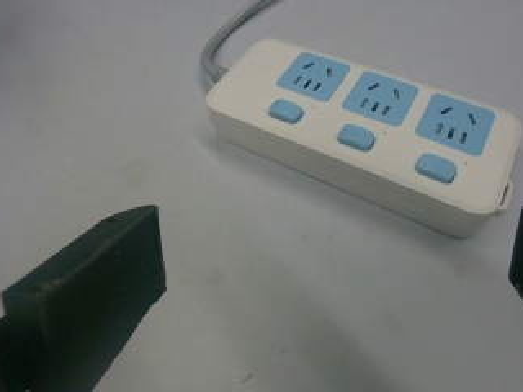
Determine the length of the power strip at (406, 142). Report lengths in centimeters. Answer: 16.7 cm.
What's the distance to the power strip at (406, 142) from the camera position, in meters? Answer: 0.180 m.
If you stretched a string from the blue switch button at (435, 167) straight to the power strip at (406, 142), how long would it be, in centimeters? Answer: 2.1 cm.
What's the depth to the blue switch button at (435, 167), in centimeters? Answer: 16.9 cm.
